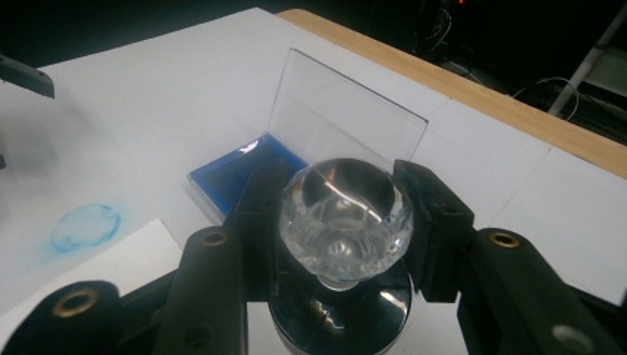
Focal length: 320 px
Input: How far from the camera would you say the surface at (580, 65) is?
Output: Approximately 1283 mm
Input: Taking 200 mm as the threshold, is the surface at (52, 154) beyond it from the camera? Write 1 for yes and 0 for no.
Output: 1
Input: distance camera the surface at (99, 269)
Output: Approximately 226 mm
